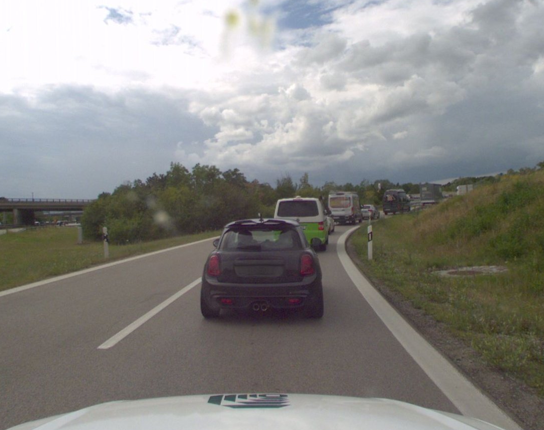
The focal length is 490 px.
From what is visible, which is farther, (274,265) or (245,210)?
(245,210)

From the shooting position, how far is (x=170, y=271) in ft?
41.1

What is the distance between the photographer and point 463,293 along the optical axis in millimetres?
8086

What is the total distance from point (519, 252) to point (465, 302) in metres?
5.54

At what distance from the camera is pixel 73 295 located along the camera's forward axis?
8.95 m

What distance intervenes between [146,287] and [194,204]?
3988 centimetres

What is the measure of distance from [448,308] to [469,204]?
18.5m

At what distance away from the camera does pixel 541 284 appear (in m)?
9.26

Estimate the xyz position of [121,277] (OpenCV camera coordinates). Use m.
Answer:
(-3.65, 1.47, 11.48)

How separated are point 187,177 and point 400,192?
80.3 feet

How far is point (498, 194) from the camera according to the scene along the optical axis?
21.9 m

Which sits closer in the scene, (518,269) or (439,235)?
(518,269)

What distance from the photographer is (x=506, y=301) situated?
27.1ft

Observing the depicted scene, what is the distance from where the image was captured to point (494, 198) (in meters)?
22.2

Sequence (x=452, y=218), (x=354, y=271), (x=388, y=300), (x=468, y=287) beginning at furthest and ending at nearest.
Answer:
(x=452, y=218)
(x=354, y=271)
(x=468, y=287)
(x=388, y=300)

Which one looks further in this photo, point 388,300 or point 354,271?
point 354,271

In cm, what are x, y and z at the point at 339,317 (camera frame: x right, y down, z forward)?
(91, 140, 691)

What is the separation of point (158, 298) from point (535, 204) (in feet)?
40.1

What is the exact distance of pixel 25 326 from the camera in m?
6.51

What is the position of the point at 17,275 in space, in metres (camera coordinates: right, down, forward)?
(-6.68, 1.55, 12.32)

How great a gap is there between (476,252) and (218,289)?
30.9 feet

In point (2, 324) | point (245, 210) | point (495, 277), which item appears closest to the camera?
point (2, 324)

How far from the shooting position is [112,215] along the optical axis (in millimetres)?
38342
